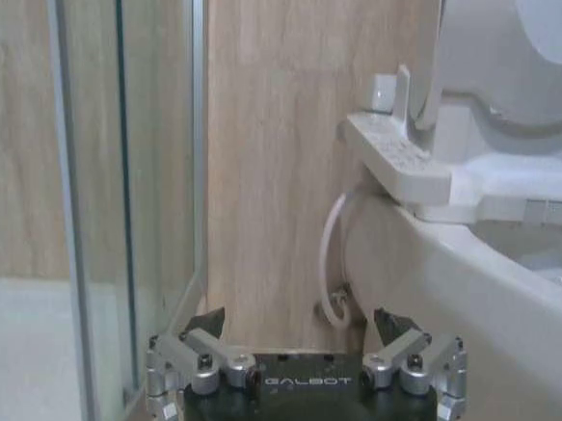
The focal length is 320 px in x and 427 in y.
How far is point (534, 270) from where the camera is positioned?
1.707 ft

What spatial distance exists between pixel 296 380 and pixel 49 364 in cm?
74.2

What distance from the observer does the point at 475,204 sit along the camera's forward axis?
0.466 metres

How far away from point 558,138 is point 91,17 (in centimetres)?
72.1

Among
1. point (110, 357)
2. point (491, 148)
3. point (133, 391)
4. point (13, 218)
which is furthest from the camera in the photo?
point (13, 218)

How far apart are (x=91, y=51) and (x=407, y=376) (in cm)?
46.7

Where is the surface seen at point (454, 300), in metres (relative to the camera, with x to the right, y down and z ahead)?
(0.214, 0.083, 0.377)

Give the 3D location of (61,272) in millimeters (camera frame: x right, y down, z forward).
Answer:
(-594, 126, 862)

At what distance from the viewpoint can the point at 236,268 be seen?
87.3 cm

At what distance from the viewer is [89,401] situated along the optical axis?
37.5 centimetres

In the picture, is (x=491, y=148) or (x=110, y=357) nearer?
(x=110, y=357)

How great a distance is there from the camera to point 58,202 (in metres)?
0.832

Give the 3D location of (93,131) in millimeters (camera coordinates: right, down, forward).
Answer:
(-243, -77, 415)

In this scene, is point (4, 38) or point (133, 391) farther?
point (4, 38)

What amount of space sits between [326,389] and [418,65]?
0.503 m

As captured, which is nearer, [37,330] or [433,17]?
[433,17]

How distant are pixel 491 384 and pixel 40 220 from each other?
1012 millimetres

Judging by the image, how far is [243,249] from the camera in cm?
86.7

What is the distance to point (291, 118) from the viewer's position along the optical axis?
0.826m

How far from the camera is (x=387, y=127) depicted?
537 millimetres

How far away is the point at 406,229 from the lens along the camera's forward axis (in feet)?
1.575

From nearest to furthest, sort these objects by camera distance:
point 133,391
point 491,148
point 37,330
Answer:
point 133,391, point 491,148, point 37,330

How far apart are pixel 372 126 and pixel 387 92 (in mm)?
155
